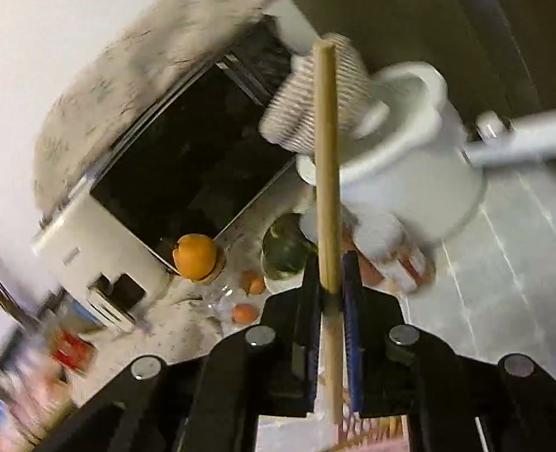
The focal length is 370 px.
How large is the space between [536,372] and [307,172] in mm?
447

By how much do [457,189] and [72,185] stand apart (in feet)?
1.96

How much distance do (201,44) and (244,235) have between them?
1.213ft

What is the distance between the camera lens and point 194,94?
597 millimetres

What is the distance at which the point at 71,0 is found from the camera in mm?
715

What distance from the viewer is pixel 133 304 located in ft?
2.52

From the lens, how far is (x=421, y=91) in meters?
0.42

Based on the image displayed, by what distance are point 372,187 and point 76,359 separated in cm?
83.2

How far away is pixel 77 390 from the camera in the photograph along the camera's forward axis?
790 millimetres

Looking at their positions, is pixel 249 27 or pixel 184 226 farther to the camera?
pixel 184 226

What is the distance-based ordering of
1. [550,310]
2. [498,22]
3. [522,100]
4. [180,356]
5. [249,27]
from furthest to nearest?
[180,356] → [249,27] → [522,100] → [498,22] → [550,310]

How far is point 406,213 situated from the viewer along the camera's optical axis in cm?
44.2

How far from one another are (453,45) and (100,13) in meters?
0.84

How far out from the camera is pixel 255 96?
62.1 centimetres

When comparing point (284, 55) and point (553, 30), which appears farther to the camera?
point (284, 55)

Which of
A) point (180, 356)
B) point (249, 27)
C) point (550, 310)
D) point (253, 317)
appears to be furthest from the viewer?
point (180, 356)

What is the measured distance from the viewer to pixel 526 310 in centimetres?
33.4

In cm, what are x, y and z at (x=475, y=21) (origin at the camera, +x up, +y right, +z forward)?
(29.7, 28.5, 42.1)

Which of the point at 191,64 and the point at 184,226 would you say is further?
the point at 184,226

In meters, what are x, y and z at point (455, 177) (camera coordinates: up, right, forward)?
(0.058, 0.225, 0.427)

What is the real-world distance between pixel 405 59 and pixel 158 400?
0.77 m

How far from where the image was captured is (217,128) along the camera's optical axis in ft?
2.07

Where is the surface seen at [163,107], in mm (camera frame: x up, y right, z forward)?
(197, -203, 592)
